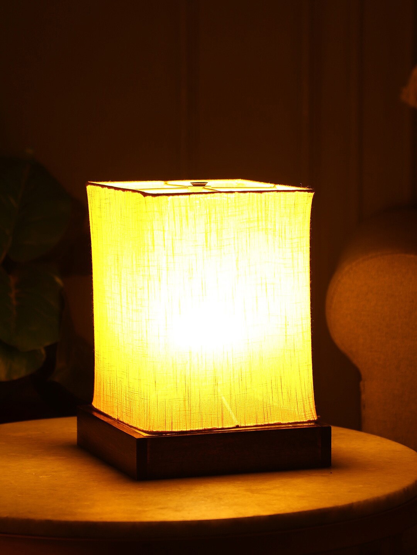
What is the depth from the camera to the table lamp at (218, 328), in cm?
198.2
